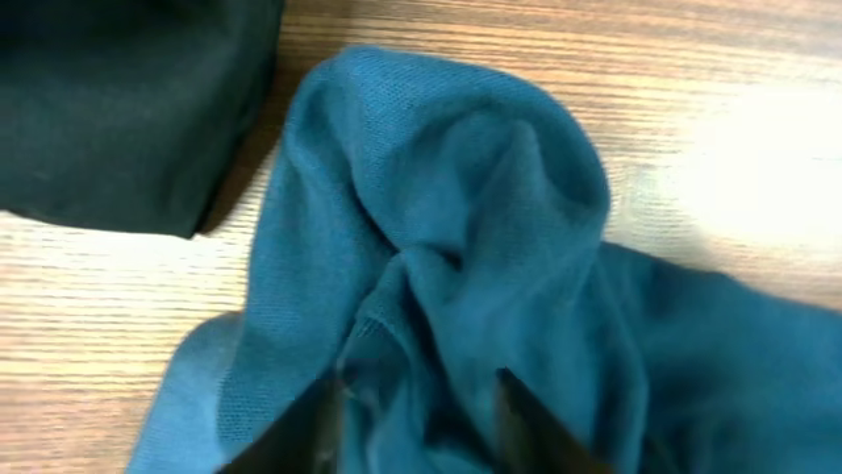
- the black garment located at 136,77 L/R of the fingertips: left
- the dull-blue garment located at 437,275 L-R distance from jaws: right 0.005 m
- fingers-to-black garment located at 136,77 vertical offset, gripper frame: up 0.063 m
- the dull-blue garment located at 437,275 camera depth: 0.128 m
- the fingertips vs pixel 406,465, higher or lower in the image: higher
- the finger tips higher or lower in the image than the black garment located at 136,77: lower
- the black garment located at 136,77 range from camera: 0.094 m
